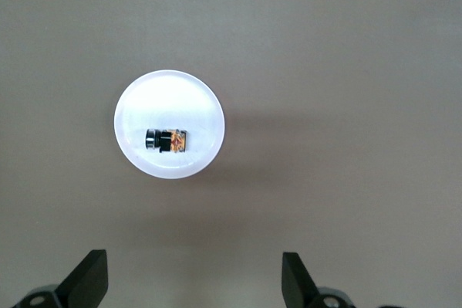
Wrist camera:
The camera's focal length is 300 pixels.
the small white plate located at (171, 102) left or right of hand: left
